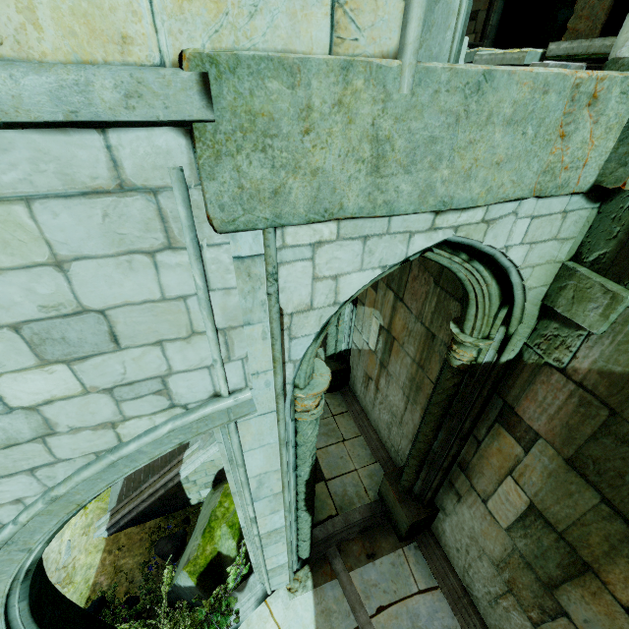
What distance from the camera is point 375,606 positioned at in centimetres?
577

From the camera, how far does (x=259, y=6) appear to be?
1.27 m

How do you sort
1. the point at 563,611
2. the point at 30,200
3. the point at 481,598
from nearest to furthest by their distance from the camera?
the point at 30,200, the point at 563,611, the point at 481,598

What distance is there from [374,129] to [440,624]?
25.7 feet

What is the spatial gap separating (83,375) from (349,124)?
6.90 ft

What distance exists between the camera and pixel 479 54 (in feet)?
15.3

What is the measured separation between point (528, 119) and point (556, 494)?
4.09 meters

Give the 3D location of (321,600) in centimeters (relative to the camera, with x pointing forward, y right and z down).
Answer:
(581, 14, 529)

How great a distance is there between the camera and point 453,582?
5918 mm

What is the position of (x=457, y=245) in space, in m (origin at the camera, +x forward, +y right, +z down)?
(2.75, 1.25, -0.61)

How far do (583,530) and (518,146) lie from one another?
4.13 m

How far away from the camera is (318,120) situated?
5.04 ft

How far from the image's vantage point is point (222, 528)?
6.71 meters

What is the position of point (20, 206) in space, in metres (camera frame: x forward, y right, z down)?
(1.36, -1.27, -0.46)

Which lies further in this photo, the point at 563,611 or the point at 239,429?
the point at 563,611

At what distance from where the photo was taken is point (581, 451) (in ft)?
11.0

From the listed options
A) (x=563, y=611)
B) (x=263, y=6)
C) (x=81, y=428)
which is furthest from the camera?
(x=563, y=611)

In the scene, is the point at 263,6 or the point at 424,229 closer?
the point at 263,6

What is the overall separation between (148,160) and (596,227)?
3.60 meters

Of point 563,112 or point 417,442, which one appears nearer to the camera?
point 563,112

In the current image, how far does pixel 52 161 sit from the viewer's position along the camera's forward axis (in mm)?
1303

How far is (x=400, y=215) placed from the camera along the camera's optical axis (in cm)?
203

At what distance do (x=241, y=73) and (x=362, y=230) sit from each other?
105cm
